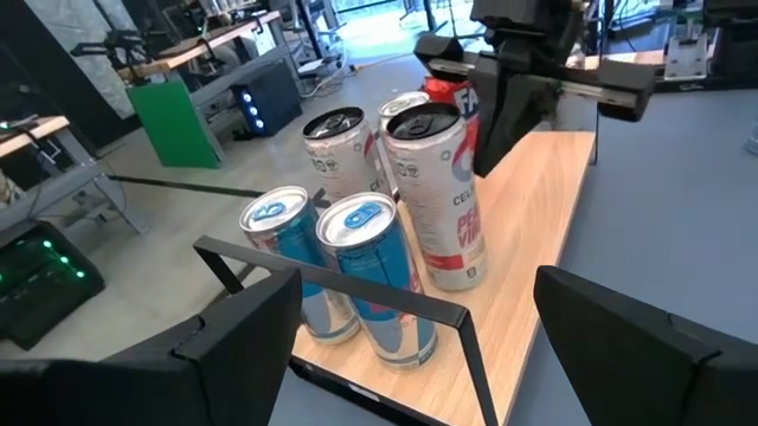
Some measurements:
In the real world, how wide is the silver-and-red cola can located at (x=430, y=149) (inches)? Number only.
2
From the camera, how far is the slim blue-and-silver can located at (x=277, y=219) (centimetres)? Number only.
26
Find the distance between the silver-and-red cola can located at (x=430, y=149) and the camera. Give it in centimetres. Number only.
26
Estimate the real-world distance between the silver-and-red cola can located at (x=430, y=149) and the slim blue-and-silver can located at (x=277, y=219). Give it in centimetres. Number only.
11
